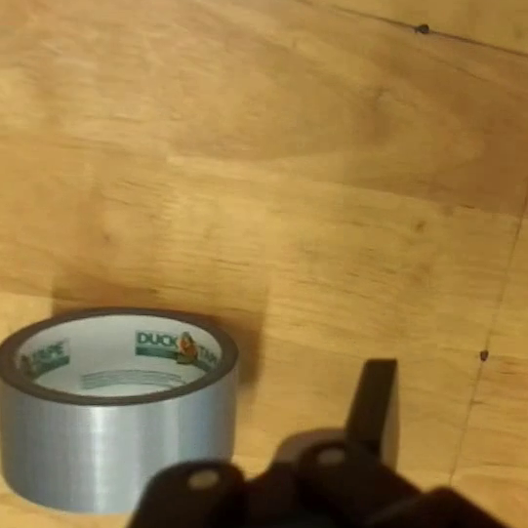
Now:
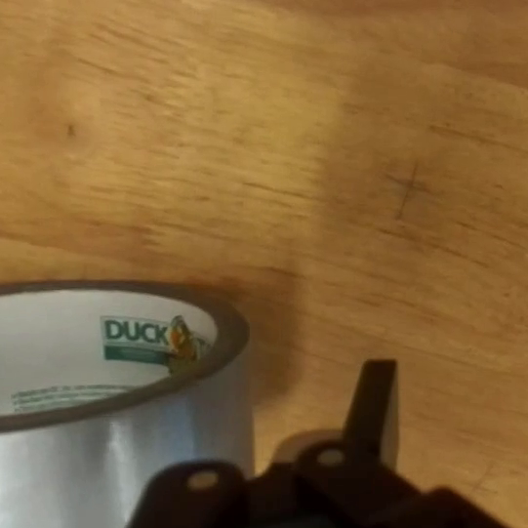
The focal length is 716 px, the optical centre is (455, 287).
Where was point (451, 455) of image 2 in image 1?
hidden
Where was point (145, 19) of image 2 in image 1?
[145, 172]
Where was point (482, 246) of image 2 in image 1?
[365, 286]
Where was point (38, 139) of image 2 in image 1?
[88, 244]
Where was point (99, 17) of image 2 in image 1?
[118, 174]
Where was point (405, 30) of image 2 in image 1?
[302, 164]
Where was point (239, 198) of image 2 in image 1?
[209, 268]
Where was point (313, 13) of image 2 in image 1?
[245, 160]
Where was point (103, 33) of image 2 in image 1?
[121, 182]
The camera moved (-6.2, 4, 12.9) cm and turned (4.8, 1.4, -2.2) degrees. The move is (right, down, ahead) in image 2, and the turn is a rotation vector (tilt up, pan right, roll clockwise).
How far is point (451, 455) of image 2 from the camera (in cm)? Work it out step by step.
Match in image 1: hidden, so can't triangulate
Estimated depth ≈ 24.5 cm
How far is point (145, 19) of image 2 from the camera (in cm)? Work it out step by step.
Match in image 1: (145, 172)
Lens distortion: small
Without the rotation = (145, 172) rotated by (-4.8, -1.4, 2.2) degrees = (131, 220)
Shift in y = 220 − 19 = 201 px
Pixels from centre = 220 − 287 = -67 px
Depth = (focal length × move down − pixels from centre × move ahead) / shift = (716 × 4 − (-67) × 12.9) / 201 = (2864 − (-864.3)) / 201 = 3728.3 / 201 = 18.5 cm
